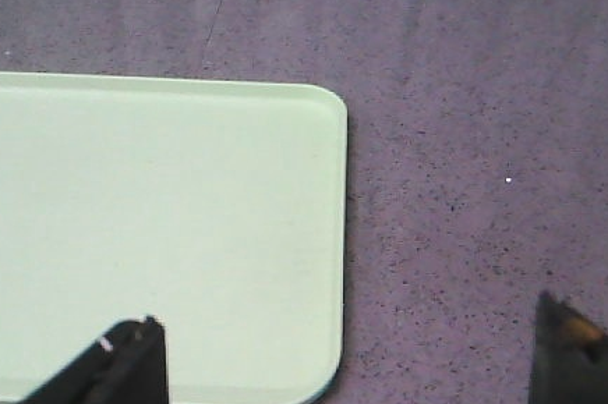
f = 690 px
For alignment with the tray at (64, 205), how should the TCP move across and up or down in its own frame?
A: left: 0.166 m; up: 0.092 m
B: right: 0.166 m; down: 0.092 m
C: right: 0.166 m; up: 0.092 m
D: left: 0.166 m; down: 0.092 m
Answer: D
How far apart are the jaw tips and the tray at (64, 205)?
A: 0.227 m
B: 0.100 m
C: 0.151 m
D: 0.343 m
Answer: D
